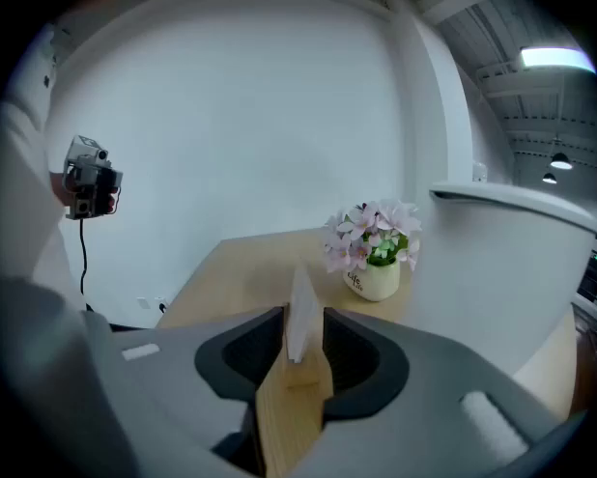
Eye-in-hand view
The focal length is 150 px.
1. Range to the spot at <226, 165>?
[A] 117.0 cm
[B] 58.0 cm
[B] 58.0 cm
2. Camera distance of the spot at <295, 260>?
[A] 16.2 cm
[B] 75.9 cm
[C] 27.2 cm
[D] 45.4 cm
[D] 45.4 cm
3. Please compute the straight-line distance between the spot at <226, 165> and the spot at <368, 190>.
[A] 44.2 cm
[B] 73.3 cm
[C] 121.7 cm
[D] 26.6 cm
[B] 73.3 cm
